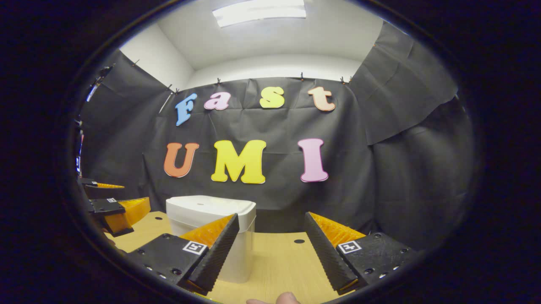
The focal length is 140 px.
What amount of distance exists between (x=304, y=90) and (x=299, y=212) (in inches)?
40.39

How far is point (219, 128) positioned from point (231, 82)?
60.1cm

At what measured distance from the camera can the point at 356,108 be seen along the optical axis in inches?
31.45

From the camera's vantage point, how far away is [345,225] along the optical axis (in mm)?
664

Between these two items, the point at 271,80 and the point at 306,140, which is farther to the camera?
the point at 271,80

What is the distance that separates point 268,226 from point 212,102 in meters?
1.136

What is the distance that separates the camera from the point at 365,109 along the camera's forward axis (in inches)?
28.41

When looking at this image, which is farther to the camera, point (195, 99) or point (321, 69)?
point (321, 69)

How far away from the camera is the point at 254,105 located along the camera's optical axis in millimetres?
955

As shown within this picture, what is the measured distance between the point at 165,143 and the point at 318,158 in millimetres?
1191

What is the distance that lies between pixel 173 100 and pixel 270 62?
65.22 inches

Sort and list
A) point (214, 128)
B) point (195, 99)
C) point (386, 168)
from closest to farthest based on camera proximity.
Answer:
point (386, 168) < point (214, 128) < point (195, 99)

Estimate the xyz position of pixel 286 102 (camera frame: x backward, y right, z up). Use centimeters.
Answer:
(-94.8, 10.1, 46.9)

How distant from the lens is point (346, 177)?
73.5 centimetres

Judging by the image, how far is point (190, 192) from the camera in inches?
29.53

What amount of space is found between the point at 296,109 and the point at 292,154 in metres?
0.393

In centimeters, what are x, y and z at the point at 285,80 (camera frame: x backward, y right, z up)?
(-102.8, 11.1, 78.3)

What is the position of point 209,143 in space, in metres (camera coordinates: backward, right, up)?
(-0.858, -0.444, 0.107)

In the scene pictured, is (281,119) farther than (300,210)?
Yes

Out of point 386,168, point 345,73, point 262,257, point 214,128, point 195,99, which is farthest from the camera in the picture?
point 345,73

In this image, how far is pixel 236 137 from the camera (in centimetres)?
85.7

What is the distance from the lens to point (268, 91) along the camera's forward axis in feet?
3.269

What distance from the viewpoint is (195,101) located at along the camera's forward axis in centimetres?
98.7
